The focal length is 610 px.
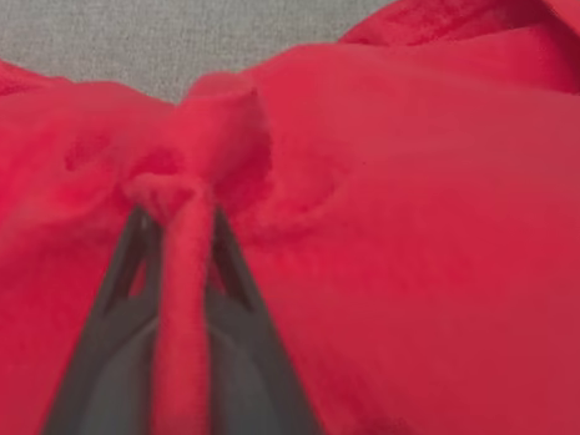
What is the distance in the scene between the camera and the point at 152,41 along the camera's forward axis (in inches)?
9.73

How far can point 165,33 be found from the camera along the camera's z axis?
250 mm

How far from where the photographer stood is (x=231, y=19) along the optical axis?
0.25 metres

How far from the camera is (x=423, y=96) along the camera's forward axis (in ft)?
0.55

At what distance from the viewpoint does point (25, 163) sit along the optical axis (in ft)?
0.52

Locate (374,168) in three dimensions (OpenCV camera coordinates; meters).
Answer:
(0.019, -0.012, 0.148)

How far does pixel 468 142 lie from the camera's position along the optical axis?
0.16m

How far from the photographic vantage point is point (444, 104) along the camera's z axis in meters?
0.17

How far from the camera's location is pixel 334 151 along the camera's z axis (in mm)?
154

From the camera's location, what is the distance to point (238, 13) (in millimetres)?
255
